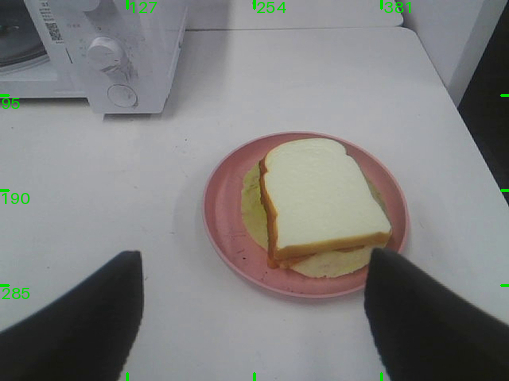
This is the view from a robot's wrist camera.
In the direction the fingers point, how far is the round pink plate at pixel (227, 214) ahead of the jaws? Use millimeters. 277 millimeters
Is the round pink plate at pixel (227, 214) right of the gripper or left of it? left
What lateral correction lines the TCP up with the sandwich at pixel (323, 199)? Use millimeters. right: 71 millimeters
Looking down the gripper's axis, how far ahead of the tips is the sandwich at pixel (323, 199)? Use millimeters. 241 millimeters
